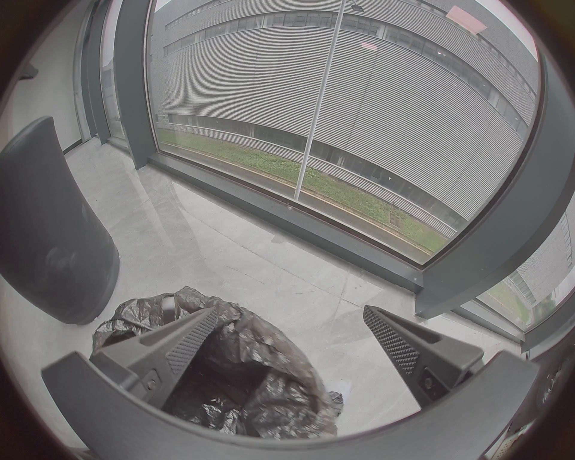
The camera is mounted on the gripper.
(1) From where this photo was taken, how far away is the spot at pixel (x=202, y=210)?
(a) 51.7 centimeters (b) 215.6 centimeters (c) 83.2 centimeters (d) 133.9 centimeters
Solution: a
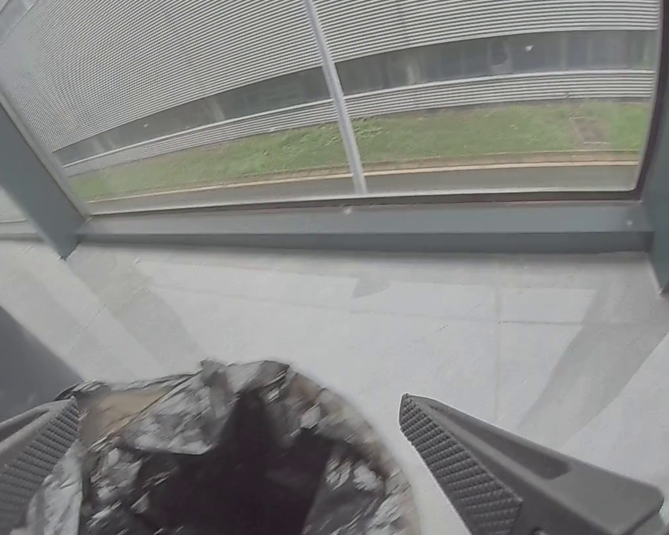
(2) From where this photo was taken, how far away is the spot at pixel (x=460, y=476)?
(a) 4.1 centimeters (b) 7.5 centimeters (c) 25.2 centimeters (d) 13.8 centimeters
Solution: b
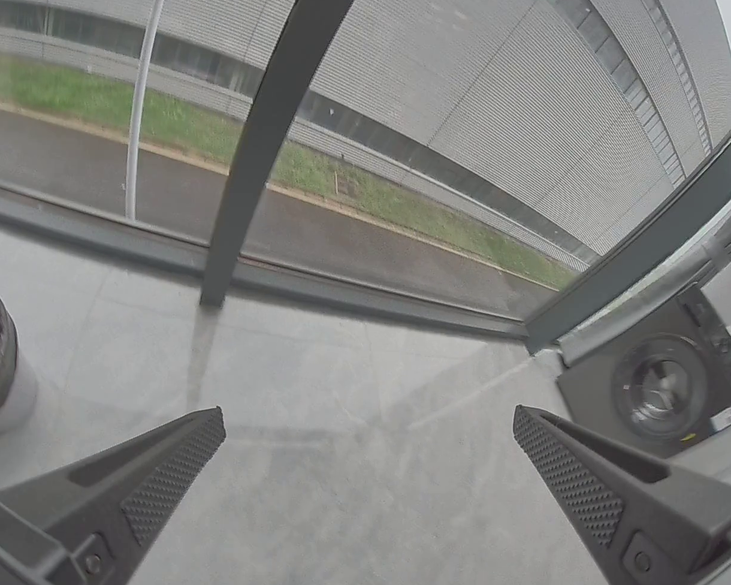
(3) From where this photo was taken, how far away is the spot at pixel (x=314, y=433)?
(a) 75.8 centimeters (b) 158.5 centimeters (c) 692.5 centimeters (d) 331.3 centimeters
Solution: a
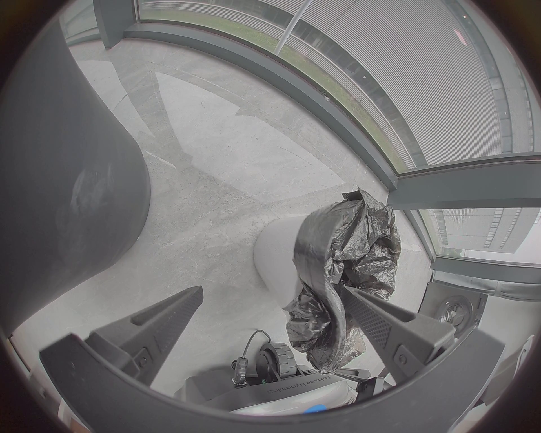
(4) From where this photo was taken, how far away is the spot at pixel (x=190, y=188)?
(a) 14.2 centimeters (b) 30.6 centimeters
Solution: b
